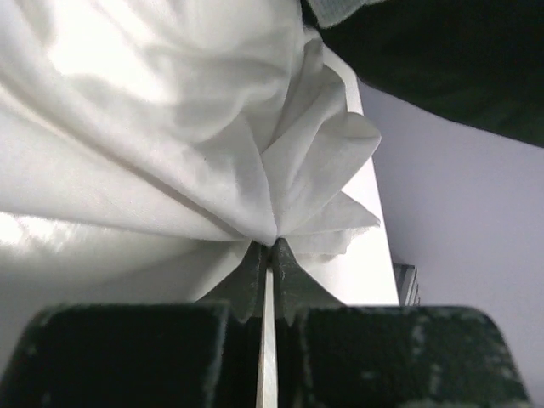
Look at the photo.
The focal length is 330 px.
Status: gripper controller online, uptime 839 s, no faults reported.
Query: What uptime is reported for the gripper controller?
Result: 839 s
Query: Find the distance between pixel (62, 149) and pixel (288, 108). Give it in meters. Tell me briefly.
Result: Pixel (288, 108) lies at a distance from pixel (62, 149) of about 0.099 metres.
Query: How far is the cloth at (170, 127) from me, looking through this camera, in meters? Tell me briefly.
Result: From where the picture was taken, the cloth at (170, 127) is about 0.107 metres away.
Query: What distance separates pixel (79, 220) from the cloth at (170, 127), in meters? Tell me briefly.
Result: distance from pixel (79, 220) to the cloth at (170, 127) is roughly 0.039 metres
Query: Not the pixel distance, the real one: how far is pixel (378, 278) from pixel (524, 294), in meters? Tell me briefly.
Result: A straight line from pixel (378, 278) to pixel (524, 294) would be 0.256 metres long.
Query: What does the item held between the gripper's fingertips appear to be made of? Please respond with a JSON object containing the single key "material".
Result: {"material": "fabric"}
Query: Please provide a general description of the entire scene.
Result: A dark two-fingered gripper is pinching a piece of white fabric, which gathers into folds at the fingertips and lies over a white surface. A dark item with a light grey edge occupies the upper right corner. Beyond the edge of the white surface, a plain greyish-purple area is visible.
